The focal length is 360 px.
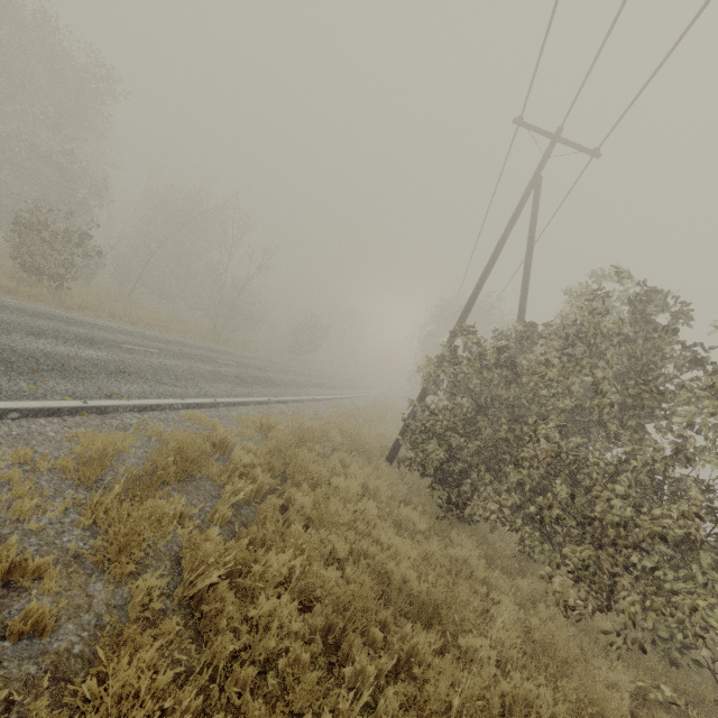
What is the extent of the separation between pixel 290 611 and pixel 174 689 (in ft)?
3.70

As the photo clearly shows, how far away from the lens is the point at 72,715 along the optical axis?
2.25m

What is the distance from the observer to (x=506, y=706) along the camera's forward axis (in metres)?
3.44

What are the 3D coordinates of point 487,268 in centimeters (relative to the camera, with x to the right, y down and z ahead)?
(415, -291, 1159)

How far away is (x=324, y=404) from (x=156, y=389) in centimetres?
1076

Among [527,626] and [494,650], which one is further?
[527,626]

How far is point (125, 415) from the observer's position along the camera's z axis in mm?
6531

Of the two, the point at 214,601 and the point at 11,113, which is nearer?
the point at 214,601

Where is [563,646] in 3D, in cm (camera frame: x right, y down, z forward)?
(251, 353, 440)

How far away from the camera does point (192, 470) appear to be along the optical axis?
5281 mm

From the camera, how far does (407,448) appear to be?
900 cm

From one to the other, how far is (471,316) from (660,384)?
31862 mm

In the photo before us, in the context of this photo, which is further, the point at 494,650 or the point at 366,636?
the point at 494,650

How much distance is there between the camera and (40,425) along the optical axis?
5.02 metres

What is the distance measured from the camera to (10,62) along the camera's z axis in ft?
63.5

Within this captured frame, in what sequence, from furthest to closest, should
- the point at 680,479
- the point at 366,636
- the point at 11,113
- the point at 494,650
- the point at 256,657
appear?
the point at 11,113 > the point at 680,479 > the point at 494,650 > the point at 366,636 > the point at 256,657

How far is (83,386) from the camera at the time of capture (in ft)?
21.6

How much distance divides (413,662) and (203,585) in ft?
7.72

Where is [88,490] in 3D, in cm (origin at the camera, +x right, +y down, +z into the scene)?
(-314, 153, 416)

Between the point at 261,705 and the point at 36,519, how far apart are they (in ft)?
8.79

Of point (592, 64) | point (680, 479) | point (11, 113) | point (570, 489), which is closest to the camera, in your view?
point (680, 479)

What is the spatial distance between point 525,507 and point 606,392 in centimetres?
335
